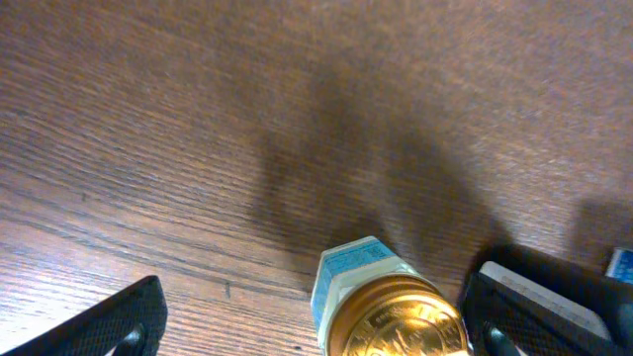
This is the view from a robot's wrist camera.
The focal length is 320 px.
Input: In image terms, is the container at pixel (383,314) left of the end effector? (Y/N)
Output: N
